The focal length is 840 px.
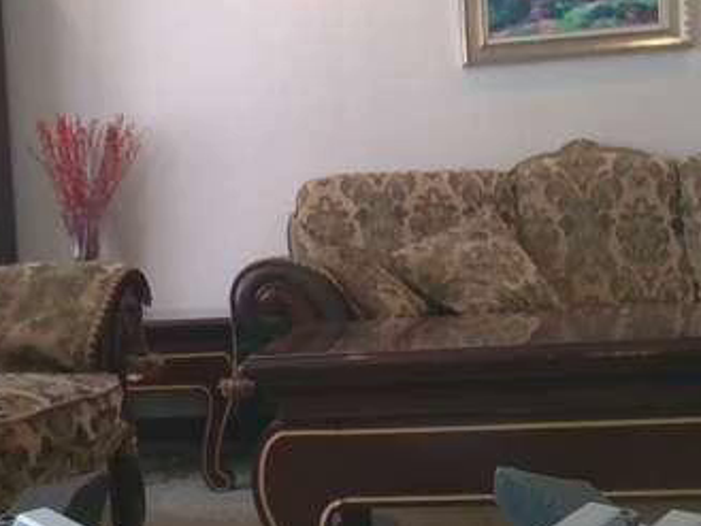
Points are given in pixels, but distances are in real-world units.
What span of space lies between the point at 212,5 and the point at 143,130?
542mm

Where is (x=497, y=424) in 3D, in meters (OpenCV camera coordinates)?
(0.184, 0.206, 1.079)

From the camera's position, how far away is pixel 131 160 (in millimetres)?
3182

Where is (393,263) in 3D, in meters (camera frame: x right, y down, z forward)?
(0.128, 0.002, 2.648)

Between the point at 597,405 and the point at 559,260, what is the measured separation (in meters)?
1.769

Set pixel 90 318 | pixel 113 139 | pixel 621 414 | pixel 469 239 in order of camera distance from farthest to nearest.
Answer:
pixel 113 139
pixel 469 239
pixel 90 318
pixel 621 414

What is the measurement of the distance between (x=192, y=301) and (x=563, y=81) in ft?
5.173

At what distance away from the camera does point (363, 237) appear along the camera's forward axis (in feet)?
9.241

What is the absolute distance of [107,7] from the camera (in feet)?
10.511

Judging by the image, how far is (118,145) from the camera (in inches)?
122.95

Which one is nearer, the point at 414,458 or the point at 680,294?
the point at 414,458

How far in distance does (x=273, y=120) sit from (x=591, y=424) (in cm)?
229.8

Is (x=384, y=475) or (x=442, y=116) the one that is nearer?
(x=384, y=475)

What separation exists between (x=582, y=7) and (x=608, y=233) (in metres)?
0.880

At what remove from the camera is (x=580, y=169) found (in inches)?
113.46

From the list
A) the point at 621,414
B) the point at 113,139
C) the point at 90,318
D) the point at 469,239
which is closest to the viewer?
the point at 621,414

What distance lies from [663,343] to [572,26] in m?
2.318

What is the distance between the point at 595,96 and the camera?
313.2cm

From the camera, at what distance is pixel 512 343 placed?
1.087 m

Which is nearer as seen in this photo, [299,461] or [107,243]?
[299,461]

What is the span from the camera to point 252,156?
3.171 meters

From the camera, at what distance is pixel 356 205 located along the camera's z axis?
2851 millimetres

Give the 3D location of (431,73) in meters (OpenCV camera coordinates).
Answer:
(0.290, -0.693, 3.153)
